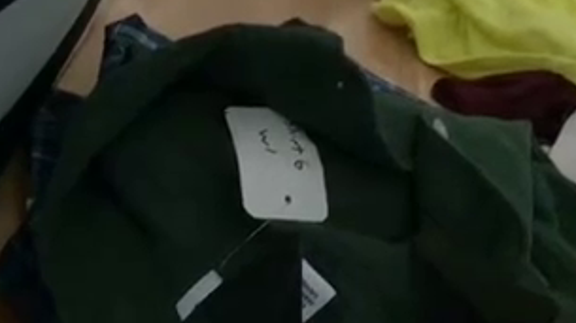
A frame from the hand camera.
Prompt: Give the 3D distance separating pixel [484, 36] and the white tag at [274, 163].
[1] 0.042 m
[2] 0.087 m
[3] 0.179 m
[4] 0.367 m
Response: [4] 0.367 m

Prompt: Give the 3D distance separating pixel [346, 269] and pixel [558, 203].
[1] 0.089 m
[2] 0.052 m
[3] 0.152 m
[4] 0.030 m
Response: [3] 0.152 m

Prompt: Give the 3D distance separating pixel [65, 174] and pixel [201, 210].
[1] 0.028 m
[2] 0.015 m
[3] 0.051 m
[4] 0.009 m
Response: [3] 0.051 m

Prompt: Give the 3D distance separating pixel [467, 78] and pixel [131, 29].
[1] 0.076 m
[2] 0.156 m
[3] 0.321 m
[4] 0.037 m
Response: [3] 0.321 m

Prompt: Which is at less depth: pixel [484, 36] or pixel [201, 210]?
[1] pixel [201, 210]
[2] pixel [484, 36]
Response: [1] pixel [201, 210]

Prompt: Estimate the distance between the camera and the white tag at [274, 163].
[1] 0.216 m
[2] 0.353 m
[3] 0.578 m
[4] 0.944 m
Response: [1] 0.216 m

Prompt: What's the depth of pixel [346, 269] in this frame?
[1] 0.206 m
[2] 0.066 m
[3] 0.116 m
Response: [1] 0.206 m

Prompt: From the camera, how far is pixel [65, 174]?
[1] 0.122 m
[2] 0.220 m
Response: [2] 0.220 m

